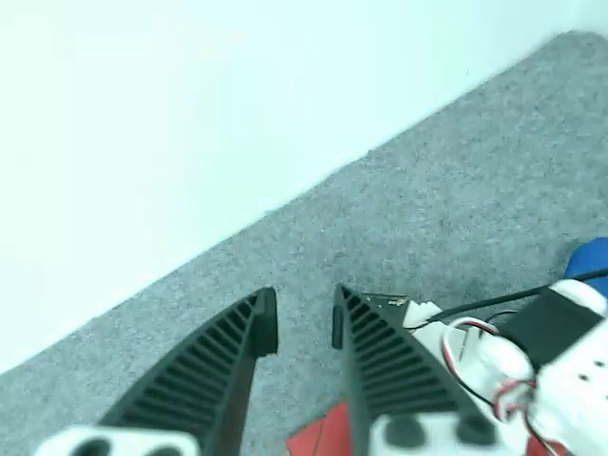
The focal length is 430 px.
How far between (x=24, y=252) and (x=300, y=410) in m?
0.261

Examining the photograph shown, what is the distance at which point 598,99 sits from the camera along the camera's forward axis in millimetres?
498

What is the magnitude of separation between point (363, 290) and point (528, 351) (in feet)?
0.681

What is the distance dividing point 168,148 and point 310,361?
21.9cm

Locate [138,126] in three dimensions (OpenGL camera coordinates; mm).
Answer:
(-131, 81, -343)

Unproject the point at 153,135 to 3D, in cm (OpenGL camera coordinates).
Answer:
(-12.2, 7.7, -35.4)

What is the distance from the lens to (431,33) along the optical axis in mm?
459

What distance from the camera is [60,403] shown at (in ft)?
1.261

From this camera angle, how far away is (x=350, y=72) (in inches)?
16.92

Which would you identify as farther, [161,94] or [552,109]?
[552,109]

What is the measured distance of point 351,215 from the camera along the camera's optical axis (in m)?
0.456

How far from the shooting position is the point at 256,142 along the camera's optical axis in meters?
0.417

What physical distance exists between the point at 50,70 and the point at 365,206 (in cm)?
30.4

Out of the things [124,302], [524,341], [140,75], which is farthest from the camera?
[124,302]

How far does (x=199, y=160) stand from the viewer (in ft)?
1.285

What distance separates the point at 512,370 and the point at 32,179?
0.340m

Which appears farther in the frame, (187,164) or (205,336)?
(187,164)

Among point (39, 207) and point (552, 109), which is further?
point (552, 109)

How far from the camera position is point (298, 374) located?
14.26 inches

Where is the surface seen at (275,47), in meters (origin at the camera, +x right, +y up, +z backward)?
(-0.022, 0.154, -0.366)

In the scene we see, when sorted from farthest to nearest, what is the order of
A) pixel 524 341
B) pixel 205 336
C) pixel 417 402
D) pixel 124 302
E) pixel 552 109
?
pixel 552 109, pixel 124 302, pixel 524 341, pixel 205 336, pixel 417 402

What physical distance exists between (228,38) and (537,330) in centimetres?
29.3

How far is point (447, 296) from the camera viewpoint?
0.381 m
